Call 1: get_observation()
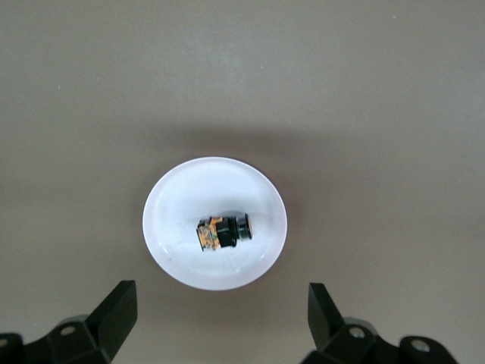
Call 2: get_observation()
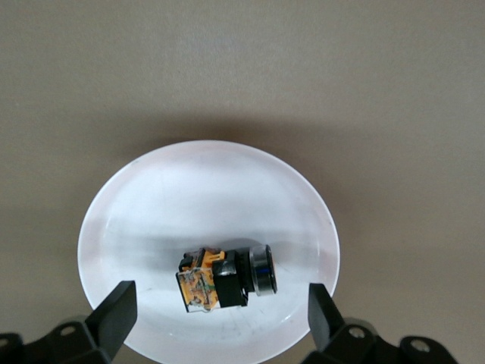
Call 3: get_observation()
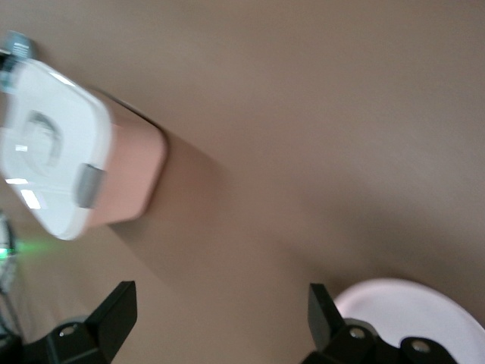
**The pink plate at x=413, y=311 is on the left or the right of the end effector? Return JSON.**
{"estimate": "right"}

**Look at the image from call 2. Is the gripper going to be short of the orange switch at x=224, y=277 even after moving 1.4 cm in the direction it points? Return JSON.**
{"estimate": true}

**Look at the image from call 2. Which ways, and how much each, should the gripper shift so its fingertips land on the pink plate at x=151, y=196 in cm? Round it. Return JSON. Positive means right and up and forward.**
{"right_cm": -5, "up_cm": 5, "forward_cm": 5}

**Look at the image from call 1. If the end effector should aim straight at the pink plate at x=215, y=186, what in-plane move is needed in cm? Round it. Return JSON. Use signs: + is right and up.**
{"right_cm": -2, "up_cm": 3}

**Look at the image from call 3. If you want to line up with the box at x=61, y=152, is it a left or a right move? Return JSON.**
{"estimate": "left"}

